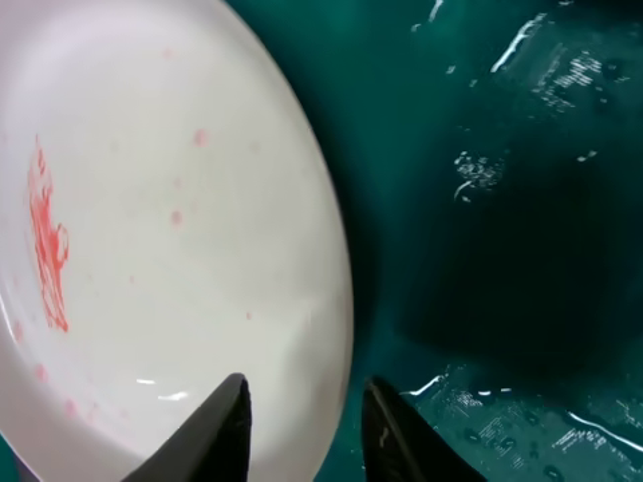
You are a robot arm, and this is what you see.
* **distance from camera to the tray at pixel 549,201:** 97 mm.
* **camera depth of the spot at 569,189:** 95 mm.
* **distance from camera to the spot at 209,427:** 68 mm.
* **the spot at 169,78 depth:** 126 mm.
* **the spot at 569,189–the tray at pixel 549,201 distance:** 5 mm.
